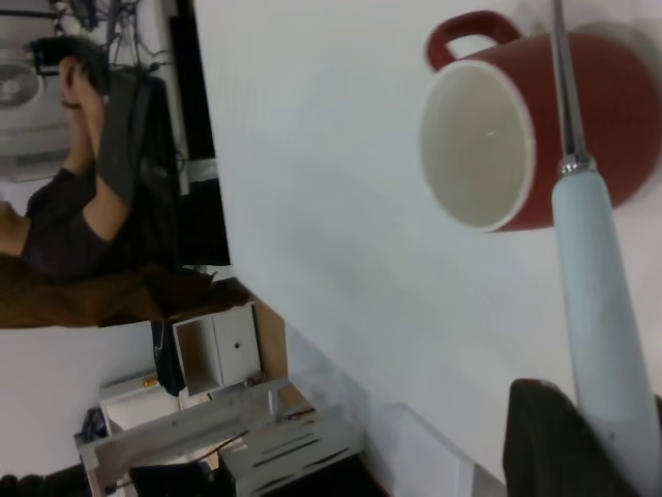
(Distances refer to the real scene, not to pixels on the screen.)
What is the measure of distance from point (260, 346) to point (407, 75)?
321.9 cm

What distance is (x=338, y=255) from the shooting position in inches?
24.50

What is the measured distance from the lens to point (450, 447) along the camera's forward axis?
1.087 metres

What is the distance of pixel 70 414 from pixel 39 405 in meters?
0.183

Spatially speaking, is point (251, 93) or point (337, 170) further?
point (251, 93)

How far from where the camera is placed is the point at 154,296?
2110 millimetres

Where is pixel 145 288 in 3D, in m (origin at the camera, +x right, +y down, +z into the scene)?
(-0.597, 0.107, 2.076)

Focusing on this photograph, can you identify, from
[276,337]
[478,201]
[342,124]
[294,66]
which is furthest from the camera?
[276,337]

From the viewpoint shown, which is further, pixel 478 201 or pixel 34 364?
pixel 34 364

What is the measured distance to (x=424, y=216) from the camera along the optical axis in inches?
18.87

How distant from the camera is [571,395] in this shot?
389mm

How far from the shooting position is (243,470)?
4.276 feet

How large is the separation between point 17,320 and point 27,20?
4.373ft

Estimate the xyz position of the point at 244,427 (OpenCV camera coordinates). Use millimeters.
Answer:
(-224, 466, 1718)

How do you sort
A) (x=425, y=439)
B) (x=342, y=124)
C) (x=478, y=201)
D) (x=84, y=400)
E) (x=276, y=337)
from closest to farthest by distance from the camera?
(x=478, y=201), (x=342, y=124), (x=425, y=439), (x=276, y=337), (x=84, y=400)

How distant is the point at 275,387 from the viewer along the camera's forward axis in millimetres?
1761

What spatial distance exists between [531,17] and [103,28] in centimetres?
153.8

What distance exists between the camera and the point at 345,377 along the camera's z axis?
139.6cm

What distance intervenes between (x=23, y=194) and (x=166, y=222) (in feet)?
4.258

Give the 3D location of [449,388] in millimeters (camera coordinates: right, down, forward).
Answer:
(98, 107, 508)

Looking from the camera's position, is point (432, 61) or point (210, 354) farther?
point (210, 354)

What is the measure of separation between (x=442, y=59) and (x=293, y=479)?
3.768 feet

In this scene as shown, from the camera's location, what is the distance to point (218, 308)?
7.775 ft
